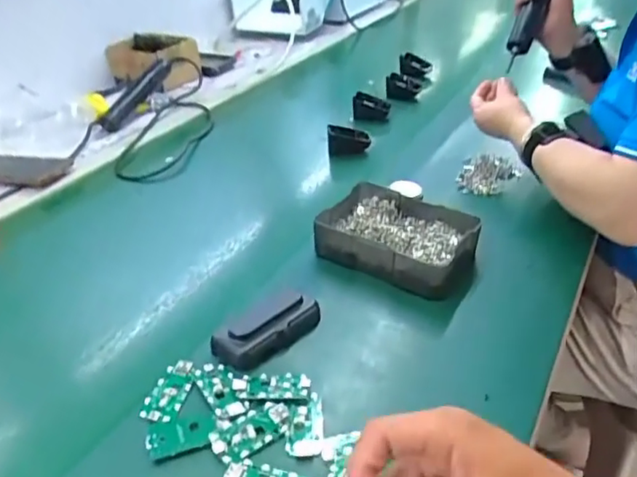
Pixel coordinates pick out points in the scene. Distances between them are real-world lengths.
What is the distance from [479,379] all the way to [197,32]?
1394 millimetres

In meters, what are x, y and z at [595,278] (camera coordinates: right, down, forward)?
(0.358, 0.051, 0.746)

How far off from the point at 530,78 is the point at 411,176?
0.378 meters

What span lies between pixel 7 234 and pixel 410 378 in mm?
630

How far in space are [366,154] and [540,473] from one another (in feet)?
2.254

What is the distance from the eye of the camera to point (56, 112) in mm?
1147

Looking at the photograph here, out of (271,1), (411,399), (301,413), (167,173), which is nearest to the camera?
(301,413)

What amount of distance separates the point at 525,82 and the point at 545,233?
557 millimetres

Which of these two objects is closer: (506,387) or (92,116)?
(506,387)

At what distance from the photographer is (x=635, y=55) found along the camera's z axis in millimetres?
701

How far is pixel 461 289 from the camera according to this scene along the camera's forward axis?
603mm

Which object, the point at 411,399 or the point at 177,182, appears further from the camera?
the point at 177,182

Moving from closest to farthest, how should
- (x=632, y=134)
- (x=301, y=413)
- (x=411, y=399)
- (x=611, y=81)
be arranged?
(x=301, y=413)
(x=411, y=399)
(x=632, y=134)
(x=611, y=81)

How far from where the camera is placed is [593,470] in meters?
0.955

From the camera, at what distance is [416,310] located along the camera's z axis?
1.953ft

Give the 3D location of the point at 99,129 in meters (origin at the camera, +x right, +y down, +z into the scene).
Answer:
(-0.386, -0.191, 1.014)

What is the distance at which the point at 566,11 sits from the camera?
912 mm

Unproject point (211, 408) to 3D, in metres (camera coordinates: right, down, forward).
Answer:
(-0.088, 0.140, 0.472)

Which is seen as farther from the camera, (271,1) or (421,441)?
(271,1)

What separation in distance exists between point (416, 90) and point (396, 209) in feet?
1.671

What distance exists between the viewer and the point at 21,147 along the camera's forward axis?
1017 millimetres

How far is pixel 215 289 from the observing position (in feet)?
2.201

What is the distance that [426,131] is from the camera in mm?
1026
